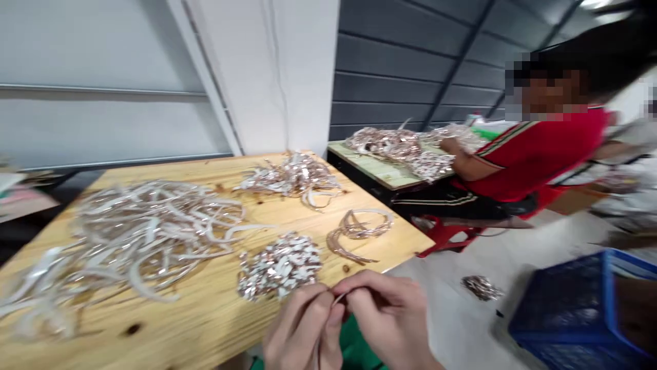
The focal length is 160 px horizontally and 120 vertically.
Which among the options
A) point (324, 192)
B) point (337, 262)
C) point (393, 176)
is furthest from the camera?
point (393, 176)

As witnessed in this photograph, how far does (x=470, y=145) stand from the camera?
40.39 inches

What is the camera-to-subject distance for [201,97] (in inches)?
21.83

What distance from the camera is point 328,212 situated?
1.494 ft

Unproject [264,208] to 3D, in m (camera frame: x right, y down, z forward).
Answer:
(-0.189, 0.086, 0.465)

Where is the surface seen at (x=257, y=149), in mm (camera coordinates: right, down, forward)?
(-359, -240, 803)

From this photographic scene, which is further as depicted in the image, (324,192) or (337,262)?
(324,192)

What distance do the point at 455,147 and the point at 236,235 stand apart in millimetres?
1016

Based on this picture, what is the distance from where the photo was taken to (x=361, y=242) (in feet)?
1.246

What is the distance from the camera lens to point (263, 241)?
0.361 m

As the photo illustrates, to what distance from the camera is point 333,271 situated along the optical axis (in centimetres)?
32.0

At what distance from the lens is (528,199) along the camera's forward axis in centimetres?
72.2

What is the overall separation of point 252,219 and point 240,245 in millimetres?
88

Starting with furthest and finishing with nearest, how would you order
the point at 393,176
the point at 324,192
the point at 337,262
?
the point at 393,176, the point at 324,192, the point at 337,262

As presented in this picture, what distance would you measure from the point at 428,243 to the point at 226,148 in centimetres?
87.0

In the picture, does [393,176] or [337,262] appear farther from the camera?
[393,176]

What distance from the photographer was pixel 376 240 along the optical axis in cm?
38.4

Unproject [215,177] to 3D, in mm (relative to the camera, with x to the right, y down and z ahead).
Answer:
(-417, -38, 589)

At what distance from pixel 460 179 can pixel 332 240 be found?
689 millimetres

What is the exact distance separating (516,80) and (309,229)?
0.915m

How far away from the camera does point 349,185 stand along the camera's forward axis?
598mm

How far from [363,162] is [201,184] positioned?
650 mm
